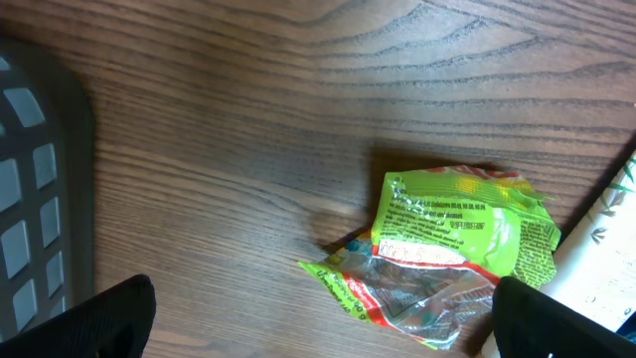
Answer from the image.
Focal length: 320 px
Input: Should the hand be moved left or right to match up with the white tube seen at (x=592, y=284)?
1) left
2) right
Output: 2)
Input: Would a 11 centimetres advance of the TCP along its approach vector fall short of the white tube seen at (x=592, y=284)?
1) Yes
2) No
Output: 2)
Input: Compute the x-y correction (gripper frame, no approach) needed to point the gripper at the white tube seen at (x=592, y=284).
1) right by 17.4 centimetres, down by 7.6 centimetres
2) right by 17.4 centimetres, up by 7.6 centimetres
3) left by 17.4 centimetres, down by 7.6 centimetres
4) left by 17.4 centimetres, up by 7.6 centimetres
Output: 1)
